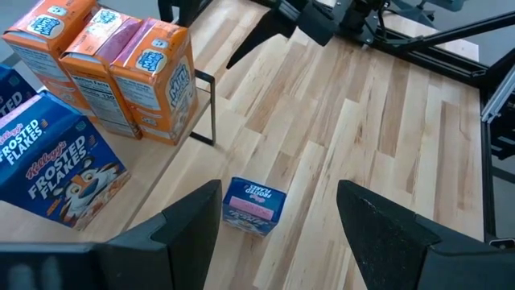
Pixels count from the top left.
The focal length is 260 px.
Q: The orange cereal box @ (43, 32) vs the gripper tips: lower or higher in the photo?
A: The orange cereal box @ (43, 32) is higher in the photo.
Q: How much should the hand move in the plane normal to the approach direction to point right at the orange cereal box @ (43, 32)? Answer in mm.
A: Shift 189mm left and 72mm up.
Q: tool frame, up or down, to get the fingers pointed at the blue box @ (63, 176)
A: You'd move down.
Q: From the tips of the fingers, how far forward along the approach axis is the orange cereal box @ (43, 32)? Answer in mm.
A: It's 136mm.
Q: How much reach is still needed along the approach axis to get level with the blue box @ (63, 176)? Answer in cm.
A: The blue box @ (63, 176) is 8.4cm ahead.
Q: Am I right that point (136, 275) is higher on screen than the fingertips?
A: No.
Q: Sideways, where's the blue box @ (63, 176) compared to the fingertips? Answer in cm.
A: Just about 16.3cm left.
